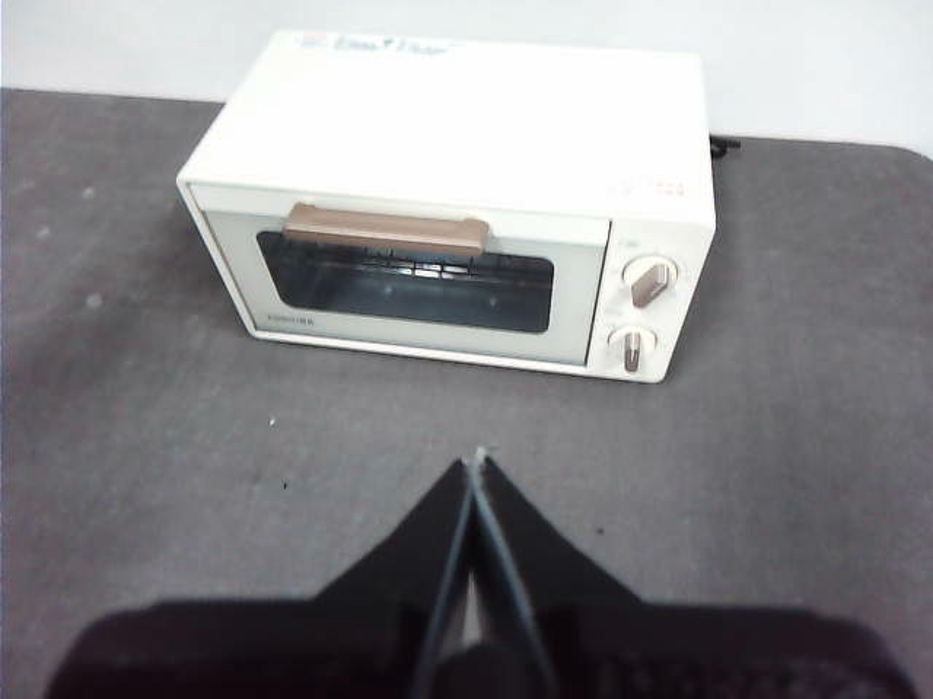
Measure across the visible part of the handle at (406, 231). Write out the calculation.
Physical span ≈ 13.5 cm
Endpoints: (287, 221), (486, 238)
Span in pixels = √((486 - 287)² + (238 - 221)²) = 200 px
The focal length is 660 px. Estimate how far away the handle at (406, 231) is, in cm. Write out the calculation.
Depth = focal length × physical span / span in pixels = 660 × 13.5 / 200 = 44.5 cm
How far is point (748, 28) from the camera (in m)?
0.704
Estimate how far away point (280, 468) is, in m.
0.532
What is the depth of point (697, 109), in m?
0.496
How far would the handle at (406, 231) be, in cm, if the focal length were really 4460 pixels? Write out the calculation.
Depth = focal length × physical span / span in pixels = 4460 × 13.5 / 200 = 301.1 cm
